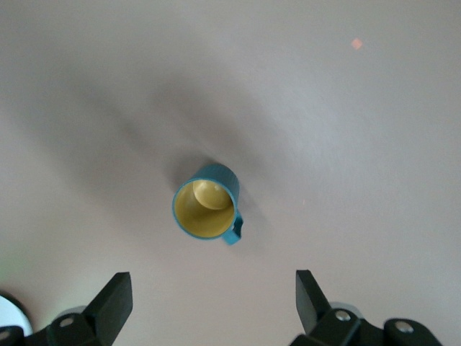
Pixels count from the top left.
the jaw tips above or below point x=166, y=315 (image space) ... Above
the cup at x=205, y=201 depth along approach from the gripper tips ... 27.4 cm
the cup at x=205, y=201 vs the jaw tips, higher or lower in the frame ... Higher
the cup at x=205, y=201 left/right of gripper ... Left
